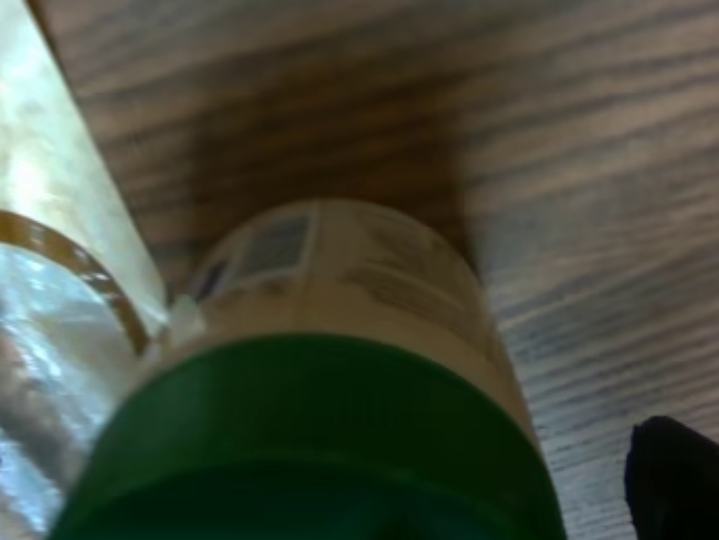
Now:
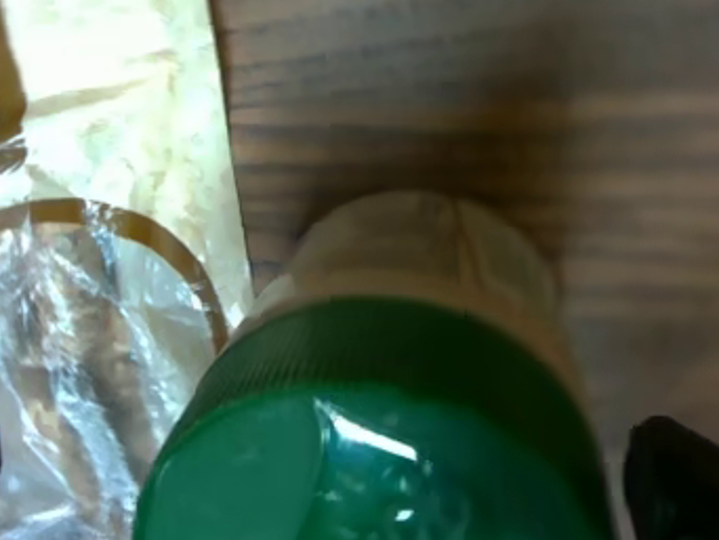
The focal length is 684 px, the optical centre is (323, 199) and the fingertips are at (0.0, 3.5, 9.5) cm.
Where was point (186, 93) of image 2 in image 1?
[2, 54]
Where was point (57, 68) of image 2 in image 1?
out of view
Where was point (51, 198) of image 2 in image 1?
out of view
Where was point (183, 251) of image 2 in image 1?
[59, 238]
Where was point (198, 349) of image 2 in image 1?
[111, 348]
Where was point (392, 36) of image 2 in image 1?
out of view
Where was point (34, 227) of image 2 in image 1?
out of view
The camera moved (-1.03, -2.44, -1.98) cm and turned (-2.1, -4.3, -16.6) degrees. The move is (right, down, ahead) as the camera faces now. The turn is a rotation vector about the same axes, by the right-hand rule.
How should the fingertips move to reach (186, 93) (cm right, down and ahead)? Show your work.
Match in image 1: (2, 54)
Lens distortion: small
Corrected for the turn = (2, 54) rotated by (2.1, 4.3, 16.6) degrees = (116, -45)
Shift in y = -45 - 93 = -138 px
Pixels from centre = -45 - 199 = -244 px
Depth = (focal length * move down - pixels from centre * move ahead) / shift = (684 * (-2.44) - (-244) * (-1.98)) / (-138) = (-1668.96 - 483.12) / (-138) = -2152.08 / (-138) = 15.6 cm
Right of the camera = (x - centre x) * depth / focal length = (186 - 323) * 15.6 / 684 = -3.1 cm
Down from the camera = (y - centre y) * depth / focal length = (93 - 199) * 15.6 / 684 = -2.4 cm
From the fingertips = (right, down, depth) - fingertips = (-3.1, -2.4, 15.6) - (0.0, 3.5, 9.5) = (-3.1, -5.9, 6.1) cm
Would the fingertips close on that exact spot? no
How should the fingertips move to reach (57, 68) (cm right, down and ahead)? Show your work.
Match in image 1: out of view, so can't triangulate
Depth ≈ 15.0 cm
Right of the camera = (x - centre x) * depth / focal length = (57 - 323) * 15.0 / 684 = -5.8 cm
Down from the camera = (y - centre y) * depth / focal length = (68 - 199) * 15.0 / 684 = -2.9 cm
From the fingertips = (right, down, depth) - fingertips = (-5.8, -2.9, 15.0) - (0.0, 3.5, 9.5) = (-5.8, -6.4, 5.5) cm
Would the fingertips close on that exact spot? no
